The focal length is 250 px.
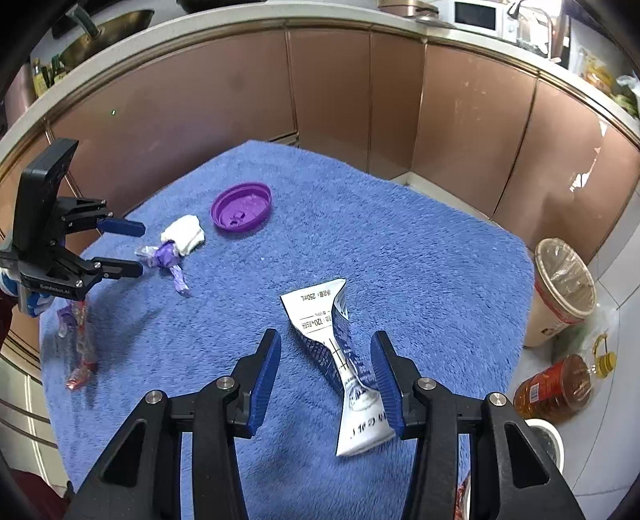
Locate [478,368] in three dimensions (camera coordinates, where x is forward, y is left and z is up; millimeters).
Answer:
(172, -132, -82)

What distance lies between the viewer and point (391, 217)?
0.288 metres

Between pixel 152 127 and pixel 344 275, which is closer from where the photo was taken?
pixel 344 275

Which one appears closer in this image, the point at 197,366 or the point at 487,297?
the point at 197,366

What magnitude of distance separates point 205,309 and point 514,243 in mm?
377

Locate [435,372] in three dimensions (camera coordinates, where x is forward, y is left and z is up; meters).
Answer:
(0.176, -0.091, -0.081)

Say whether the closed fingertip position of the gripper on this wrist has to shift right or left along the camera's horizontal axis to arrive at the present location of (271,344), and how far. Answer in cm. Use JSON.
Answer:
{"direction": "left", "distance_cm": 2.5}

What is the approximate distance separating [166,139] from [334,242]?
1.489ft

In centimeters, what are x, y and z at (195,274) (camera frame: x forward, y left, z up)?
(25.4, 14.6, -0.1)

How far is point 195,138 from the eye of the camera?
440 mm

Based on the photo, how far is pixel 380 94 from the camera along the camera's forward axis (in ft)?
2.176

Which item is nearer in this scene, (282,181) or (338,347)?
(338,347)

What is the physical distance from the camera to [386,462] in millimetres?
136

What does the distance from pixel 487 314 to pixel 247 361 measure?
0.720 ft

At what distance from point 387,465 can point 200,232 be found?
31.5cm

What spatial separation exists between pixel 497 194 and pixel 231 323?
3.287ft

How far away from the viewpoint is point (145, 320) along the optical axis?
21.8 cm

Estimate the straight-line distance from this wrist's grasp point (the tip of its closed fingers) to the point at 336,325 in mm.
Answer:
50

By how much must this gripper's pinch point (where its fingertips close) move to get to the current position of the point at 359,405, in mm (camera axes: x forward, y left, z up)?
(7, -20, -45)

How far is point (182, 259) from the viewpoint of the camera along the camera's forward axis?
0.270 metres

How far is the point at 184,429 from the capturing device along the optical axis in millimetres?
63

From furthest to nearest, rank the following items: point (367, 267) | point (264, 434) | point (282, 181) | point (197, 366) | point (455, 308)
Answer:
1. point (282, 181)
2. point (367, 267)
3. point (455, 308)
4. point (197, 366)
5. point (264, 434)

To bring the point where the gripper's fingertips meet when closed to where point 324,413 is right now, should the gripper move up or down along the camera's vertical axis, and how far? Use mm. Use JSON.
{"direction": "down", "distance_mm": 69}

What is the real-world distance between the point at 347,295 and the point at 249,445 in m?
0.156

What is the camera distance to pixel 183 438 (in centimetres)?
14.7

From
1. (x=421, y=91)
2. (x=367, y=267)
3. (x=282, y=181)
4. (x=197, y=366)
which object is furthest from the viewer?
(x=421, y=91)

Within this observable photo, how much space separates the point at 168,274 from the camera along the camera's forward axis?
25.6cm
